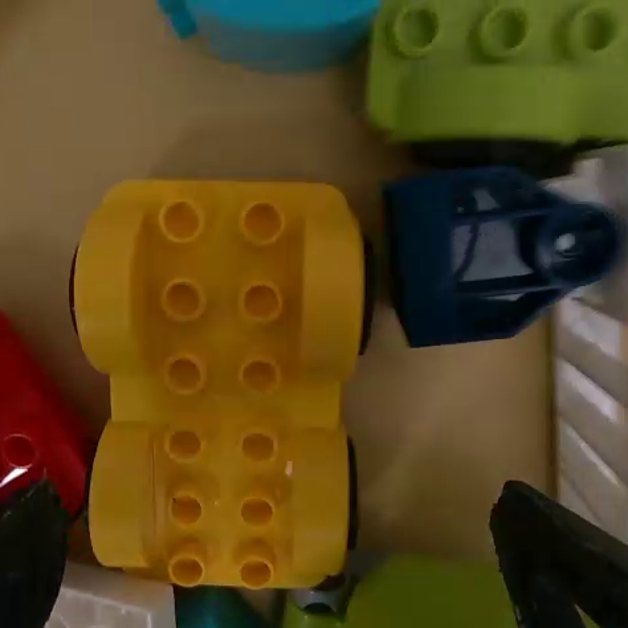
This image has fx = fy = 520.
Pulling the green block at (527, 81) toward the side edge of the photo it's closest to: right or left? Right
Cutting the print down the middle and keeping only the left piece, would you still have most of the green block at (527, 81)? No
